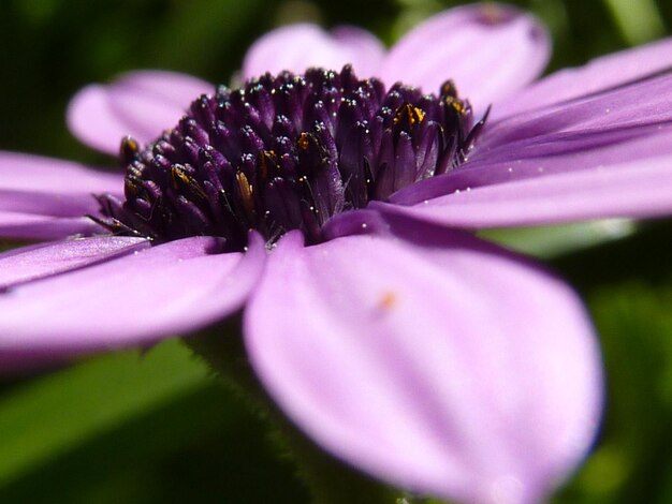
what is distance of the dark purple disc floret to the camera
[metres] About 0.058m
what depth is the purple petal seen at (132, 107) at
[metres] About 0.077m
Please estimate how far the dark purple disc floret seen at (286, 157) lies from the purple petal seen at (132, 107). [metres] About 0.021m
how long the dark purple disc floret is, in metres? About 0.015m
